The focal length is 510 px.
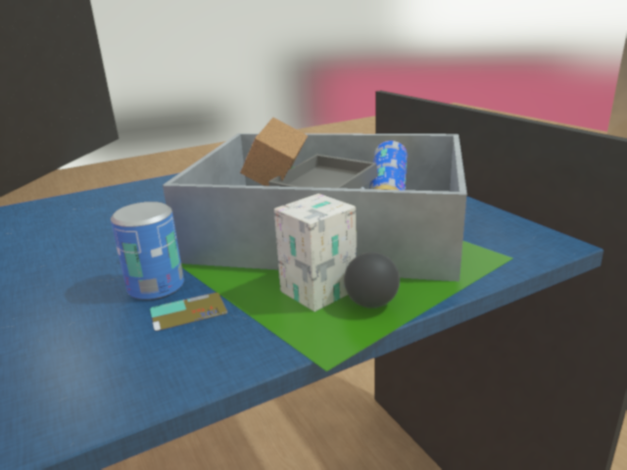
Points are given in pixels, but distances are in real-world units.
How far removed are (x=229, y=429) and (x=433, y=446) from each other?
2.151 feet

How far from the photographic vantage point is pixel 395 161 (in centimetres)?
79.4

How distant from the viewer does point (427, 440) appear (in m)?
1.546

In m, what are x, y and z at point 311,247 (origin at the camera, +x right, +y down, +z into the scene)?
(-0.003, 0.014, 0.582)

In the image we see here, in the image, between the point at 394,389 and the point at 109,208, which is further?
the point at 394,389

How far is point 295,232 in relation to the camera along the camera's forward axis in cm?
59.7

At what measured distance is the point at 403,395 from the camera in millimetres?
1611

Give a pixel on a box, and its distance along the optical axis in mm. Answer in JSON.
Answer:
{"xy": [314, 249], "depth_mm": 587}

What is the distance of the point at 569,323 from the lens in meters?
0.988

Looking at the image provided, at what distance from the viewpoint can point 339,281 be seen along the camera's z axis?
2.072ft

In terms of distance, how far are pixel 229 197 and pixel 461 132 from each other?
25.02 inches

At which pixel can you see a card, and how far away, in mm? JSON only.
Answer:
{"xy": [187, 310], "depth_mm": 631}

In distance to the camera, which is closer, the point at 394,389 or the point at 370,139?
the point at 370,139

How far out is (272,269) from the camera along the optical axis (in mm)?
720

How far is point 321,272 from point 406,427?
1218mm

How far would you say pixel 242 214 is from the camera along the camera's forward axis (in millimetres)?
696

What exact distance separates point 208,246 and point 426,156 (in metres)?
0.418

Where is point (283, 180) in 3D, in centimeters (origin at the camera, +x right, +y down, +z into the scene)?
(-4.6, -8.3, 78.5)

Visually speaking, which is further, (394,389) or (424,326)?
(394,389)

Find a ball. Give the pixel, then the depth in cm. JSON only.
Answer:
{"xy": [371, 279], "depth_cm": 58.2}
